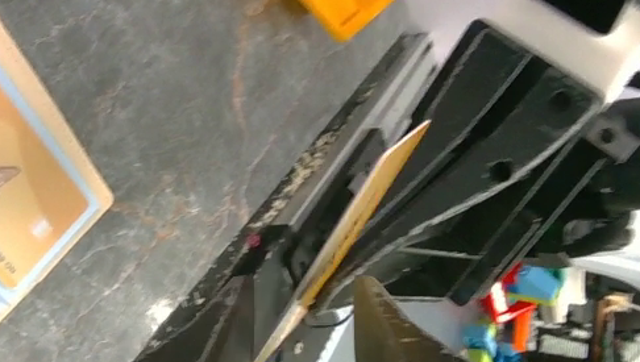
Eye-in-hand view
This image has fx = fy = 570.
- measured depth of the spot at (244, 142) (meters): 0.390
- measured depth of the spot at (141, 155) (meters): 0.310
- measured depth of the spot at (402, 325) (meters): 0.103
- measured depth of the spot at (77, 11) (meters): 0.278
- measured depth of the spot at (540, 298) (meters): 0.823
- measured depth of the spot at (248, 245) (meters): 0.393
